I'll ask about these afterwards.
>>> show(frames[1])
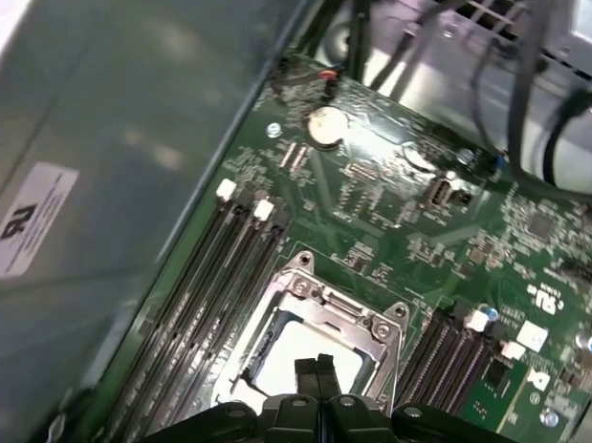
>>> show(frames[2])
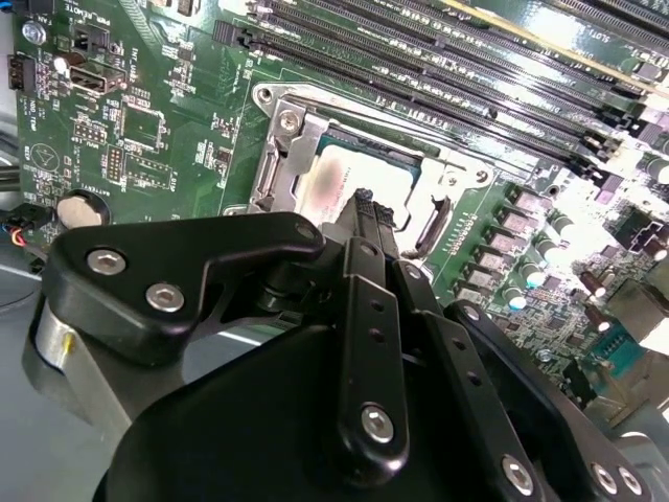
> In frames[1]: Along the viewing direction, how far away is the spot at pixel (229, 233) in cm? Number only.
19.3
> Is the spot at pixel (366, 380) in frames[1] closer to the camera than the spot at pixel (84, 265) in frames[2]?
no
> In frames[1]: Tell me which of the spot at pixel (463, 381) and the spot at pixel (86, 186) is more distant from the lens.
spot at pixel (463, 381)
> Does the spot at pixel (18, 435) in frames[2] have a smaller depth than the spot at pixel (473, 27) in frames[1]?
yes
